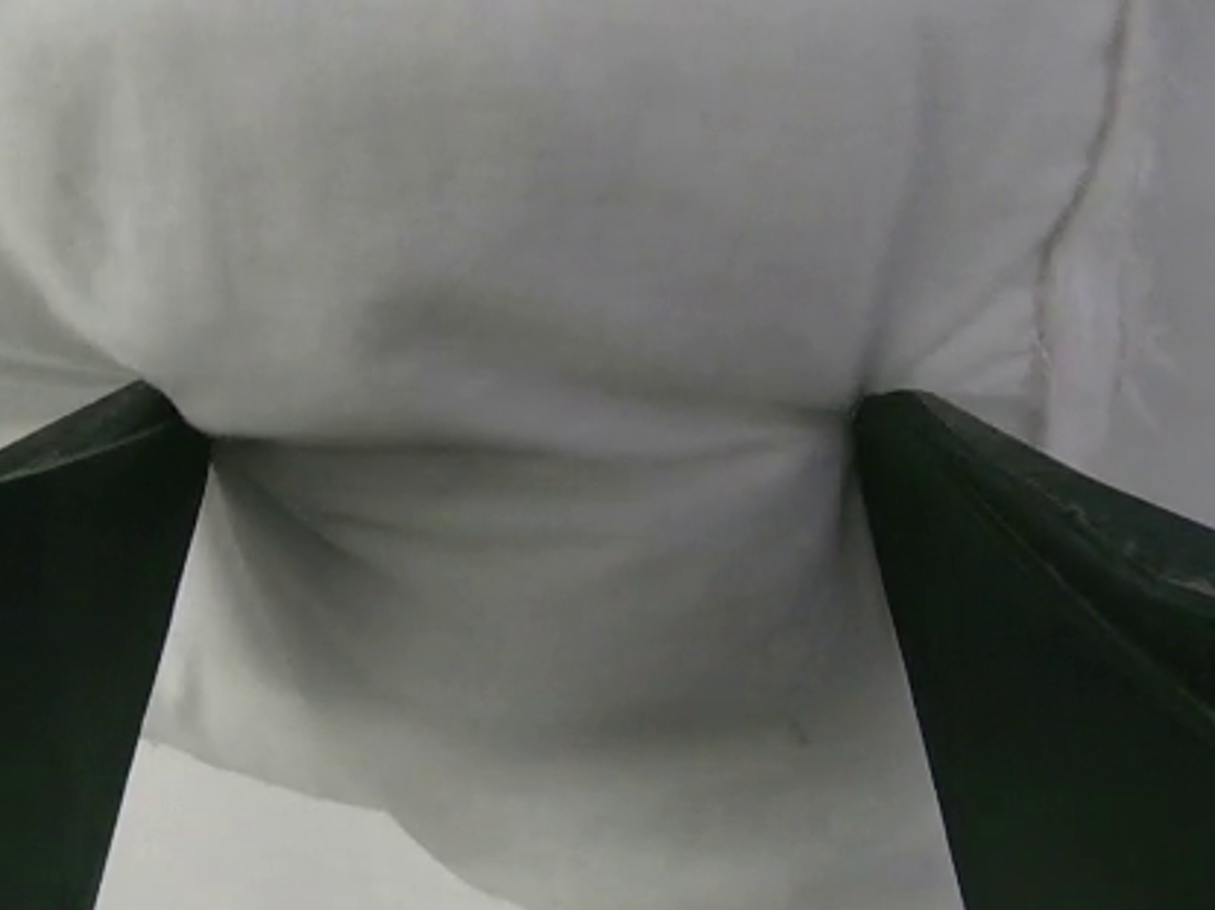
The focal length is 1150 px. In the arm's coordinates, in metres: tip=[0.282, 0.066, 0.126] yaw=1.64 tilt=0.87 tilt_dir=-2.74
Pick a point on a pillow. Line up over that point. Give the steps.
Pillow: pixel (472, 144)
Where the gripper would land: (535, 430)
Gap right in the picture ≈ 0.001 m
Gap up in the picture ≈ 0.035 m
Picture right, in the arm's axes = (cos(yaw), sin(yaw)) = (cos(1.64), sin(1.64)) = (-0.069, 0.998)
Picture up, in the arm's axes = (-sin(yaw), cos(yaw)) = (-0.998, -0.069)
Move = gap right × picture right + gap up × picture up = 0.001 × (-0.069, 0.998) + 0.035 × (-0.998, -0.069) = (-0.035, -0.001) m
Target = tip + move = (0.282, 0.066) + (-0.035, -0.001) = (0.247, 0.065) m
Distance to move = √((-0.035)² + (-0.001)²) = 0.035 m
Lined up already (within 0.02 m)? 0.035 ≥ 0.02, so no
